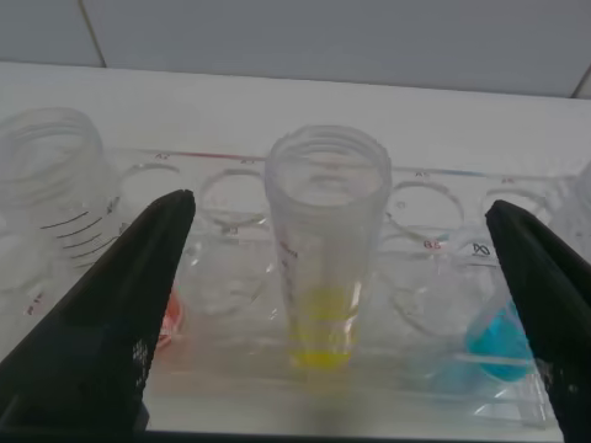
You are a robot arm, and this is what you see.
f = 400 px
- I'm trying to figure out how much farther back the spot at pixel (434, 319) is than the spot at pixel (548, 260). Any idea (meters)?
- About 0.097 m.
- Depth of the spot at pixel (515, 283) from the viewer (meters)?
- About 0.104 m.
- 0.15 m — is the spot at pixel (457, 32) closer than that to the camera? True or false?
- False.
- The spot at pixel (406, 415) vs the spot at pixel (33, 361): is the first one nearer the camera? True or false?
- False.
